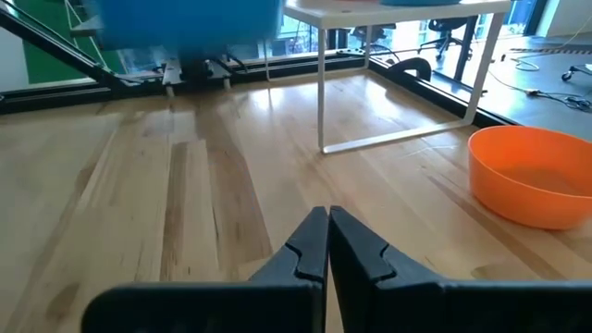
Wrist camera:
Query: The spot at pixel (377, 208) — depth (centimetres)?
Result: 28.7 centimeters
Query: How far off is the spot at pixel (157, 299) from whoever took this picture (centimetres)?
Result: 3.6 centimeters
Query: Find the distance between the spot at pixel (573, 206) and the camera. In centimetres, please.
Result: 22.6 centimeters
